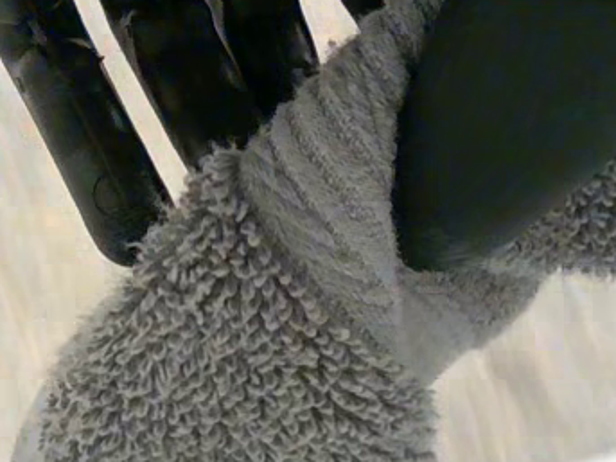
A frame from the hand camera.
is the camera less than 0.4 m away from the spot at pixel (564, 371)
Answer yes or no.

no

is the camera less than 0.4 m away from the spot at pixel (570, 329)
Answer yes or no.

no

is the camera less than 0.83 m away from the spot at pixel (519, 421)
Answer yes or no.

yes

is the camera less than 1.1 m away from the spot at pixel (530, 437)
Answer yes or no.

yes

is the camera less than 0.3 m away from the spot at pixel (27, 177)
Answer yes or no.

no

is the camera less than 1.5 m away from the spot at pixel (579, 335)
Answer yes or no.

yes

